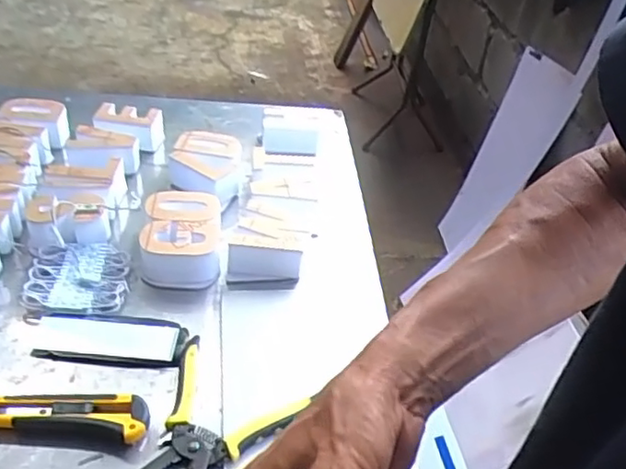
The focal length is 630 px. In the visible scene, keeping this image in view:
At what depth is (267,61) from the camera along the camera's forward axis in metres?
2.849

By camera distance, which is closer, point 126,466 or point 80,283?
point 126,466

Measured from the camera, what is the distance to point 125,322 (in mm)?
635

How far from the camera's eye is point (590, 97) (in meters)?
1.491

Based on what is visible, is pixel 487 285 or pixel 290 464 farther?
pixel 487 285

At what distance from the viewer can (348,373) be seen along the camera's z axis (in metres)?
0.322

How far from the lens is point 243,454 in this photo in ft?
1.746

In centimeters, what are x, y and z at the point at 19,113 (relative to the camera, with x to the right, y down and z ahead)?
(-38.9, -16.1, 84.0)

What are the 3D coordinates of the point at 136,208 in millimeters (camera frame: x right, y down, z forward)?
(-213, -32, 764)

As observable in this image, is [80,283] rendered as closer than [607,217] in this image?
No

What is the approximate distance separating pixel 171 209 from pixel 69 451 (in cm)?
28.9

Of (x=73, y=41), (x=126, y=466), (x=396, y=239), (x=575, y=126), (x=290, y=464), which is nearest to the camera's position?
(x=290, y=464)

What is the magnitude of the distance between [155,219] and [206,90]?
2.040m

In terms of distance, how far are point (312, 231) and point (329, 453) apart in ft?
1.620

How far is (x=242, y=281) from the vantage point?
707 millimetres

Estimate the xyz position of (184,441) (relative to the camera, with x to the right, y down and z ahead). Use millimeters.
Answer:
(-109, 177, 538)

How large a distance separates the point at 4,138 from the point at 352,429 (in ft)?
2.192

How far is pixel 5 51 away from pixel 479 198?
1.959m

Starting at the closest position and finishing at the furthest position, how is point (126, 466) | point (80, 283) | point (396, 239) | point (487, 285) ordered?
point (487, 285)
point (126, 466)
point (80, 283)
point (396, 239)

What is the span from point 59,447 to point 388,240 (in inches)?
62.57

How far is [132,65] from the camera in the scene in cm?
255.9

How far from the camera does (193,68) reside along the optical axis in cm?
264.1

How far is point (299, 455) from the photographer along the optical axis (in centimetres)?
29.7
